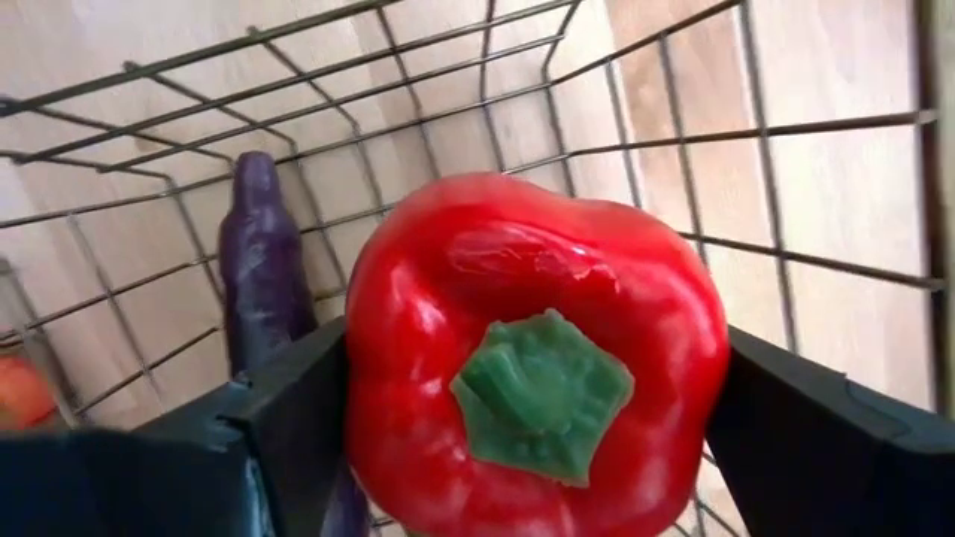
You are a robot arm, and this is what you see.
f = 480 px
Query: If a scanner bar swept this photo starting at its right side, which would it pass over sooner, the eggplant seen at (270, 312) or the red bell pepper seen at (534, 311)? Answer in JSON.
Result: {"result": "the red bell pepper"}
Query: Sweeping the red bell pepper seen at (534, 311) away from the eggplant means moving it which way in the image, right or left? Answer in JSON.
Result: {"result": "right"}
